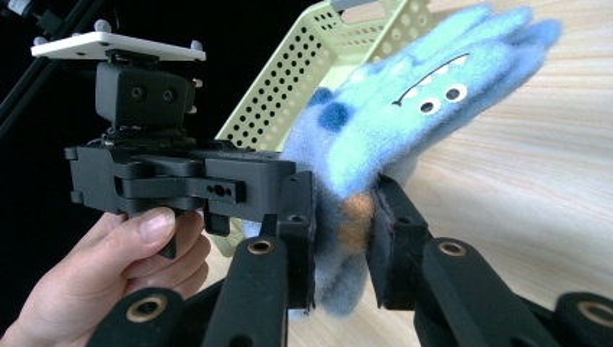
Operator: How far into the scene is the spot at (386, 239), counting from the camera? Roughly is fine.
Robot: 75 mm.
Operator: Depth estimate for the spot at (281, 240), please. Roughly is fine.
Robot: 67 mm.
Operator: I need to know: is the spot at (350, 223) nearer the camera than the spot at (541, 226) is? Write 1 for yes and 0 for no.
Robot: 1
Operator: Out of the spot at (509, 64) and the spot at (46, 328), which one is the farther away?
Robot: The spot at (46, 328).
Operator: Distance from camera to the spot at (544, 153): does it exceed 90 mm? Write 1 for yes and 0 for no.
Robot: 1
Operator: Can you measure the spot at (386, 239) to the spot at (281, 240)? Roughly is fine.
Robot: 26 mm.
